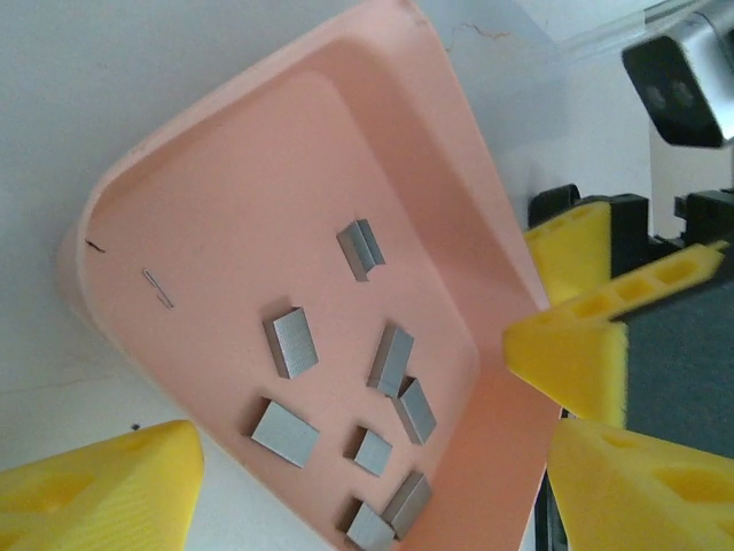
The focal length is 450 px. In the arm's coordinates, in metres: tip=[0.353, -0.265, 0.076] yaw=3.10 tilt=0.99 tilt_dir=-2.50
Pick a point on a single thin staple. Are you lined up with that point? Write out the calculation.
Single thin staple: pixel (158, 288)
Spot straight below the gripper: (227, 410)
Offset right in the picture ≈ -0.021 m
Offset up in the picture ≈ 0.035 m
Picture right, in the arm's axes = (cos(yaw), sin(yaw)) = (cos(3.10), sin(3.10)) = (-0.999, 0.042)
Picture up, in the arm's axes = (-sin(yaw), cos(yaw)) = (-0.042, -0.999)
Move = offset right × picture right + offset up × picture up = -0.021 × (-0.999, 0.042) + 0.035 × (-0.042, -0.999) = (0.020, -0.036) m
Target = tip + move = (0.353, -0.265) + (0.020, -0.036) = (0.373, -0.301) m
Distance to move = √(0.020² + (-0.036)²) = 0.041 m
Lined up (within 0.02 m)? 0.041 ≥ 0.02, so no
